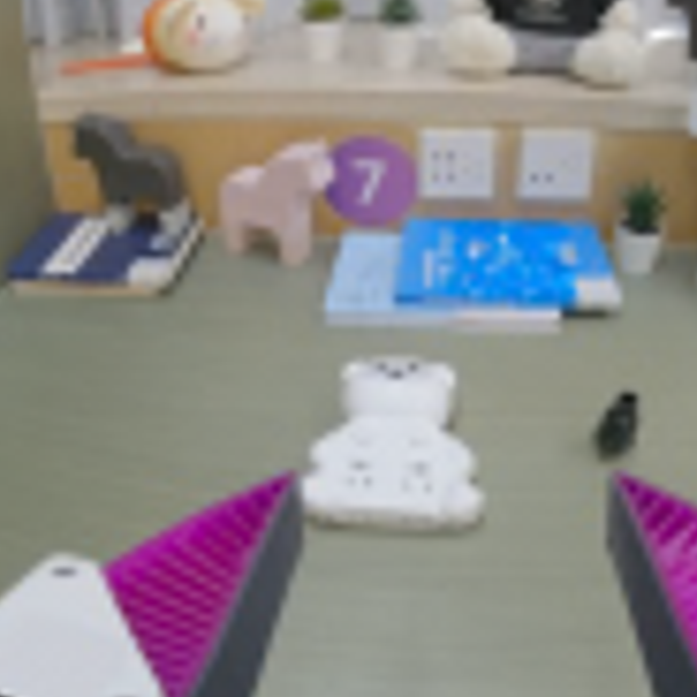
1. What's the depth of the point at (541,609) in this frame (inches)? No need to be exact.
16 inches
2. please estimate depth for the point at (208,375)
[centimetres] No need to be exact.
63 centimetres
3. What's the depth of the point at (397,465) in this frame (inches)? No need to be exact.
19 inches
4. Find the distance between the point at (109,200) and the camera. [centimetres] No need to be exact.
78 centimetres
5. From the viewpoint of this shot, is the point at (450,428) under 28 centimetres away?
no
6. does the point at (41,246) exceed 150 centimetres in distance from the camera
no
